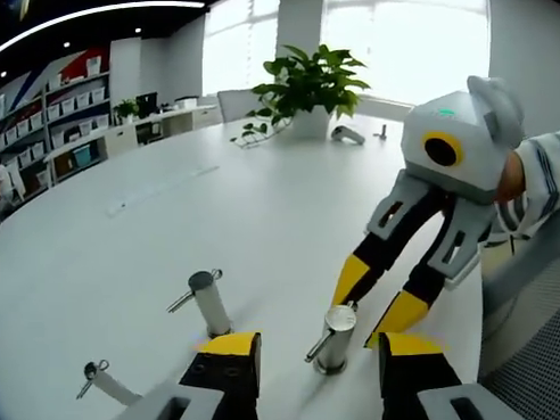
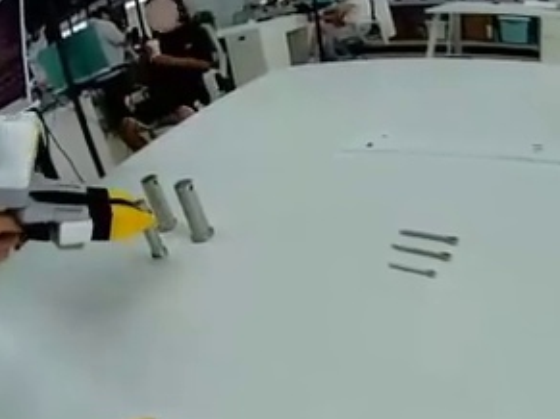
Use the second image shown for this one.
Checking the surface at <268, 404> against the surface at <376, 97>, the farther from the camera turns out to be the surface at <376, 97>.
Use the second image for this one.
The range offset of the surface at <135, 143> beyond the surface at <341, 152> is 183.8 cm.
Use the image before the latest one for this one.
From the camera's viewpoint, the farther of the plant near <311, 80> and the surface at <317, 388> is the plant near <311, 80>.
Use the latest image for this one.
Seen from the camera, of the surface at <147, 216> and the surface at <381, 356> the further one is the surface at <147, 216>.
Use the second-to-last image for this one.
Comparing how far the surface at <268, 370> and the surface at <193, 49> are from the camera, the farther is the surface at <193, 49>.
